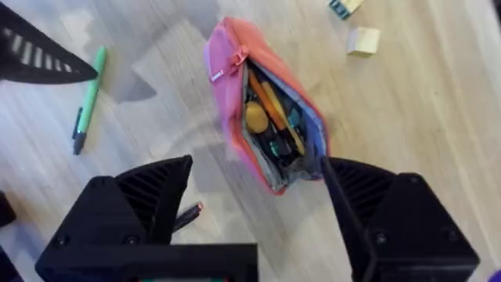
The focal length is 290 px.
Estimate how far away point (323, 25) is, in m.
0.392
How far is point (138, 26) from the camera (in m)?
0.374
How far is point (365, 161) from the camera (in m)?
0.422
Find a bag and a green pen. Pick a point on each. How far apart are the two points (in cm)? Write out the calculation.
Bag: at (274, 122), depth ≈ 37.0 cm
Green pen: at (84, 116), depth ≈ 37.4 cm
Offset in the image plane ≈ 24.9 cm
Depth offset = 37.4 - 37.0 = 0.4 cm
Straight-line distance = √(offset in the image plane² + depth offset²) = √(24.9² + 0.4²) = 24.9 cm
